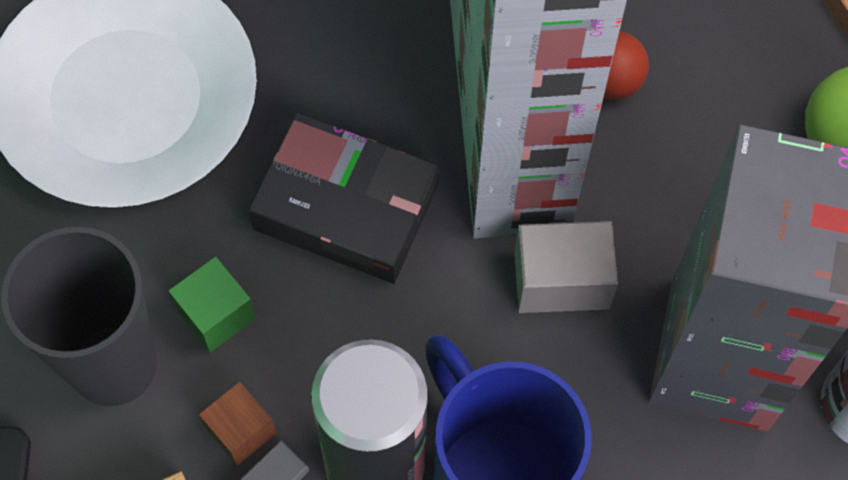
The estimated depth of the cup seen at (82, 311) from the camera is 84.0 cm.
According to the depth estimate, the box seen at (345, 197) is 87.0 cm from the camera.
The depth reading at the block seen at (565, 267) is 84.1 cm.
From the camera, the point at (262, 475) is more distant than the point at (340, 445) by 11.2 cm.
